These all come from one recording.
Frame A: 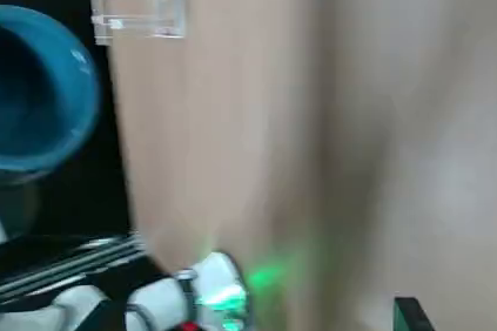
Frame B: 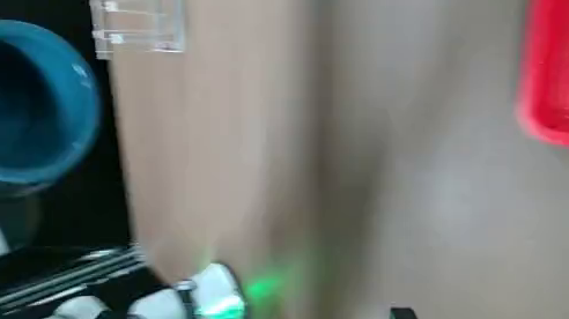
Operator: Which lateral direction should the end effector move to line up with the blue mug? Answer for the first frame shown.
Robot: left
